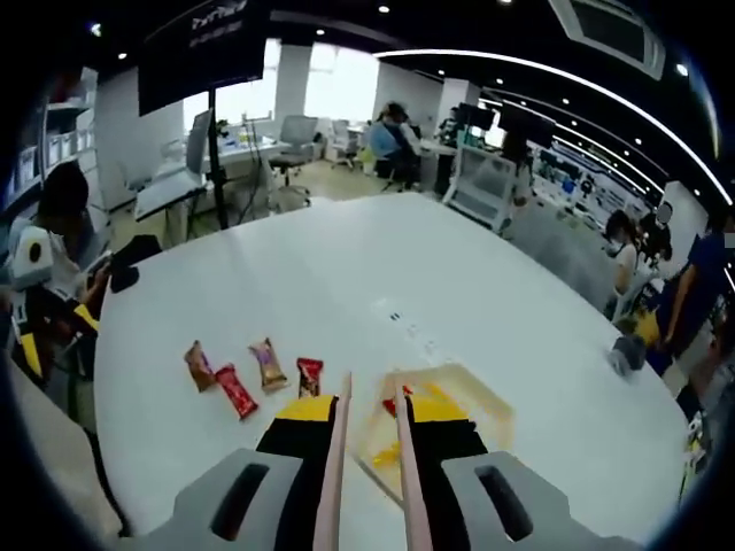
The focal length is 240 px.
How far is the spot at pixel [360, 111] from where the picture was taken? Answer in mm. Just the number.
4252

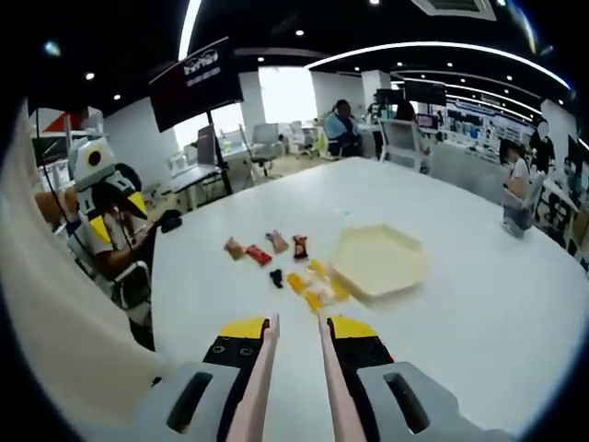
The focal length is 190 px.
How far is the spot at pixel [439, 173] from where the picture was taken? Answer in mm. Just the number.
801

